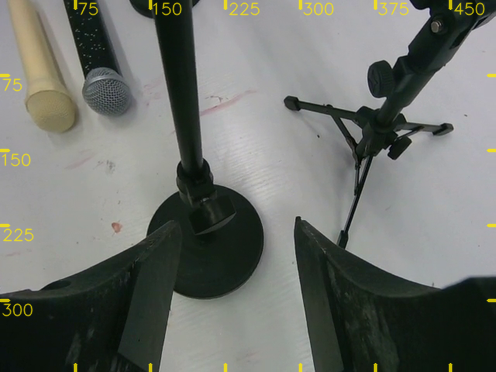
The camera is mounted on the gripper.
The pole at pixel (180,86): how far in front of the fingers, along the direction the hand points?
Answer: 1.9 cm
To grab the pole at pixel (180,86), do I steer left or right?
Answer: left
